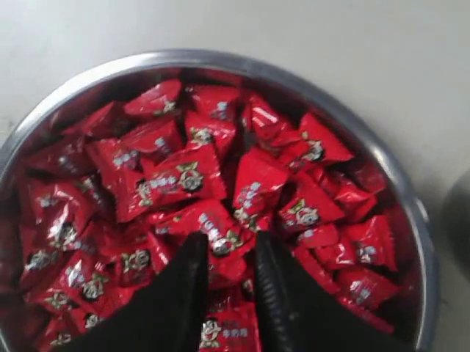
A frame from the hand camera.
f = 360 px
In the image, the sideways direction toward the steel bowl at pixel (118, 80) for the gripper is left.
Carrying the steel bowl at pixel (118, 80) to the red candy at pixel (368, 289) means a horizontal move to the right in the frame.
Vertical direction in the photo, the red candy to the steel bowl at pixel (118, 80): up.
